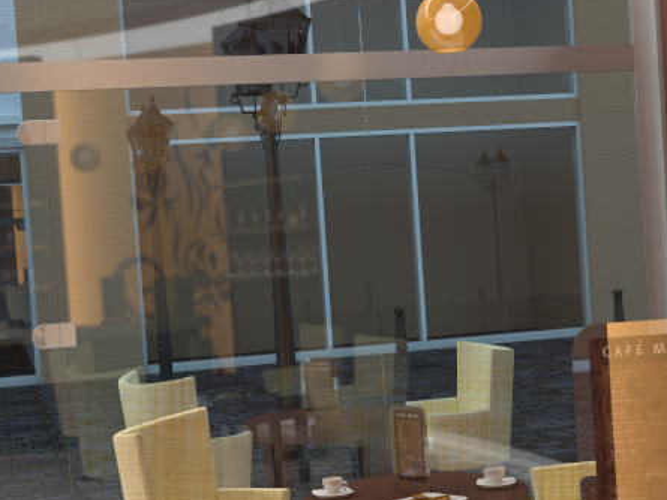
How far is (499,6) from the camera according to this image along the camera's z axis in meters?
7.13

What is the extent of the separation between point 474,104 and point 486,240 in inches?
28.6

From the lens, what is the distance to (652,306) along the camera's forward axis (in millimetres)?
7325

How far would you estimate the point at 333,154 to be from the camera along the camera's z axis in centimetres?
688

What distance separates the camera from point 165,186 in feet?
21.9

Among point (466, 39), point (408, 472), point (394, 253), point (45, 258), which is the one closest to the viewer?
point (408, 472)

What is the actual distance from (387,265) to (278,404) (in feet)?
3.03

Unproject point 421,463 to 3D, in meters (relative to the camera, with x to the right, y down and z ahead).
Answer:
(0.34, 0.83, 5.12)

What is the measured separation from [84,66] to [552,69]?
2.48 m

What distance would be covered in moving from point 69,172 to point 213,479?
1876mm

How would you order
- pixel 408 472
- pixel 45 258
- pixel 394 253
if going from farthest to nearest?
pixel 394 253, pixel 45 258, pixel 408 472

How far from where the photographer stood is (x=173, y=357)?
6.66 m

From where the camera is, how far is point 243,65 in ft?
22.2

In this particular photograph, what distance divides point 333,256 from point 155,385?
44.4 inches

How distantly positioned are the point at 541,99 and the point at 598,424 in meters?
5.19

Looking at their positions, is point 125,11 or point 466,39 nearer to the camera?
point 466,39

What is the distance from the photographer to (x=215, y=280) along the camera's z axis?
672cm

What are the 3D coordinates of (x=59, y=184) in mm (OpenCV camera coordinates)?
(-1347, -320, 6527)

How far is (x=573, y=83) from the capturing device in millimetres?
7227

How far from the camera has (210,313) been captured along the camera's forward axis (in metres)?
6.71

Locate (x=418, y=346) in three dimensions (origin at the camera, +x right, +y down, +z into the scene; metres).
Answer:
(0.45, 0.51, 6.99)

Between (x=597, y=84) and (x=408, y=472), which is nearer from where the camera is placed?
(x=408, y=472)

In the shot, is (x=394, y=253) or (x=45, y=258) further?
(x=394, y=253)
